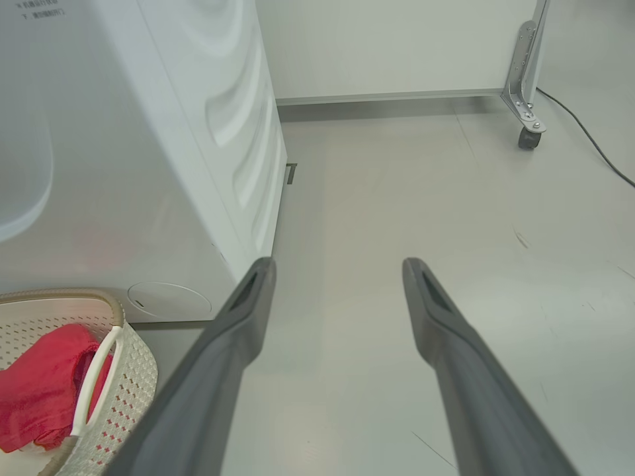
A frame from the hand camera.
Could you estimate how far the surface at column 632, row 32 is from the camera? Use m. Roughly is fine. About 1.33 meters.
Depth to the surface at column 337, row 219, please. Use m. Roughly is fine. I'd say 0.69 meters.
How far away does the surface at column 549, row 398 sit from the point where this was shot? Use m. Roughly is fine. Roughly 0.40 meters.
need distance the surface at column 397, row 337 to the surface at column 549, row 398
Use m. Roughly is fine. It comes to 0.21 meters.
Answer this for the image: the surface at column 397, row 337 closer to the camera than the surface at column 18, row 131? Answer yes or no. No
Between the surface at column 337, row 219 and the surface at column 532, row 55, how far is it? Use m. Roughly is fine. Around 0.65 meters.
